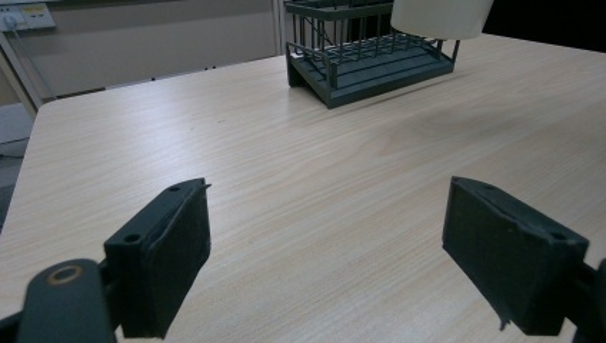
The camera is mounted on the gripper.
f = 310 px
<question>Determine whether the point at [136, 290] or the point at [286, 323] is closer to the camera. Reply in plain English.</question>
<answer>The nearer one is the point at [136, 290].</answer>
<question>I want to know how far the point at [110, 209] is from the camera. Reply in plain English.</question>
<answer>Approximately 23.7 cm.</answer>
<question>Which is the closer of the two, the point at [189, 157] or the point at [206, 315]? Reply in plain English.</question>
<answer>The point at [206, 315] is the nearer one.</answer>
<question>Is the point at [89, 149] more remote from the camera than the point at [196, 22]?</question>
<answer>Nope.</answer>
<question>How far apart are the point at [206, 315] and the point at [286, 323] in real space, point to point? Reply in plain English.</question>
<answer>~4.3 cm</answer>
